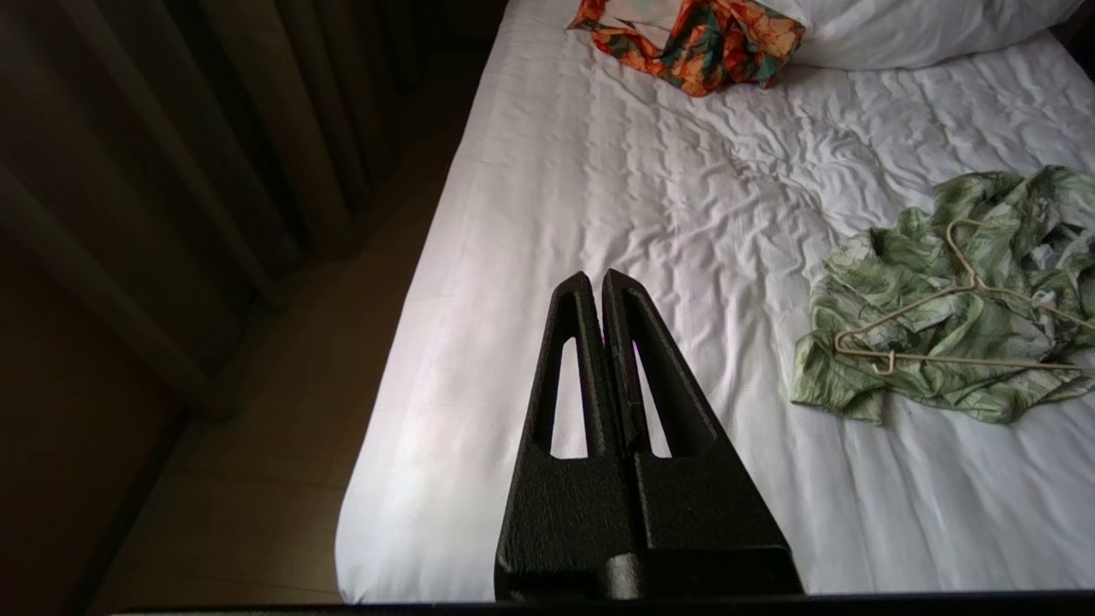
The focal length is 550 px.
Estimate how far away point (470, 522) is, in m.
0.566
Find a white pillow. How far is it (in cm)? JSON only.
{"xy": [868, 35], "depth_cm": 102.4}
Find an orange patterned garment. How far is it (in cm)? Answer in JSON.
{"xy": [731, 44], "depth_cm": 99.8}
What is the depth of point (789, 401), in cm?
64.7
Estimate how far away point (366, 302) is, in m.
1.491
